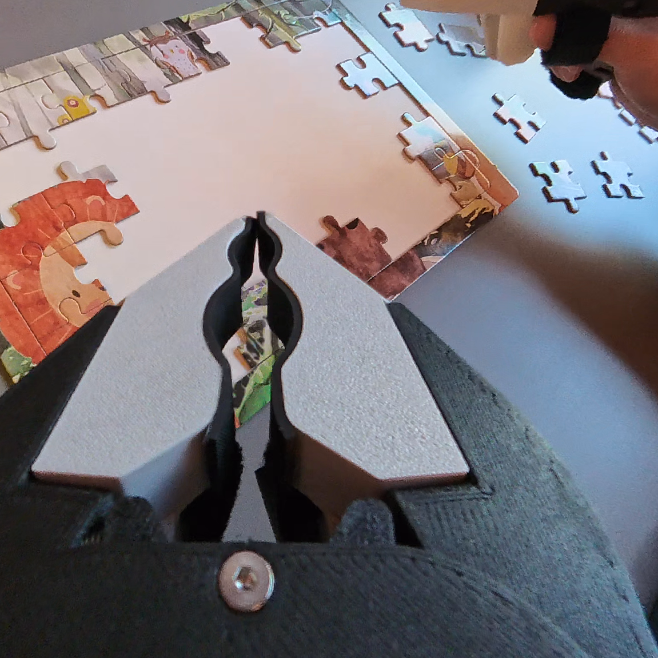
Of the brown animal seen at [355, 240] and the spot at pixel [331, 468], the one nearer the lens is the spot at pixel [331, 468].
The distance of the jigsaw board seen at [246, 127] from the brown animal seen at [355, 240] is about 9.0 cm.
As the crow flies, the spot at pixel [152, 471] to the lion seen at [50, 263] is 16.3 cm.
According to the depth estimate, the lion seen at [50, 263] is 18.6 cm from the camera.
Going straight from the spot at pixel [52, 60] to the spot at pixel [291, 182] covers 14.6 cm.
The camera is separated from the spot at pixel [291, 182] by 24.8 cm.
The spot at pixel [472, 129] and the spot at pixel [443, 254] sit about 11.0 cm from each other.
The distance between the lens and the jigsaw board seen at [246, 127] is 24.6 cm.
